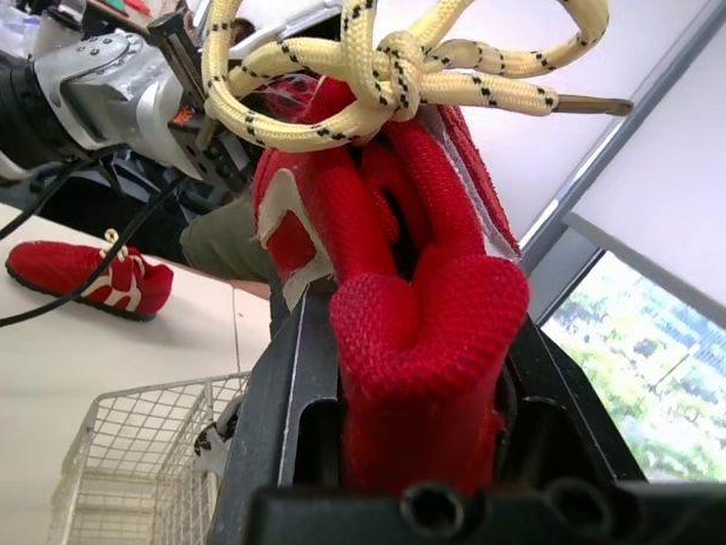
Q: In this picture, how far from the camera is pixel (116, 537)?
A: Depth: 32.9 cm.
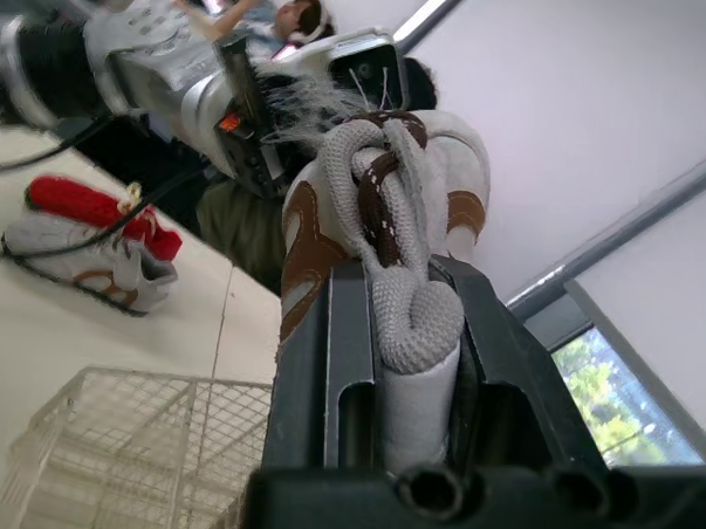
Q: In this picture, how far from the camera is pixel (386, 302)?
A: Depth: 6.9 cm.
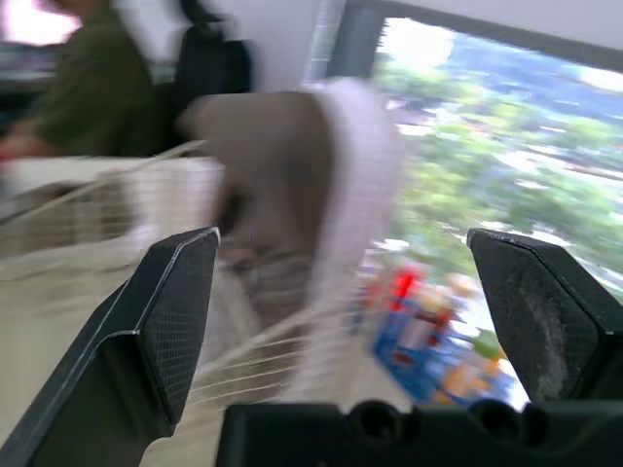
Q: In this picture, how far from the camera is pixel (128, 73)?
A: Depth: 91.5 cm.
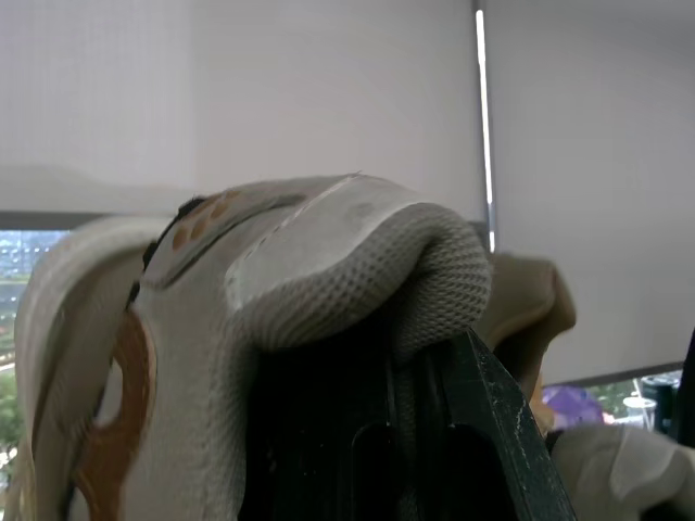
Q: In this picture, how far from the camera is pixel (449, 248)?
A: Depth: 6.4 cm.
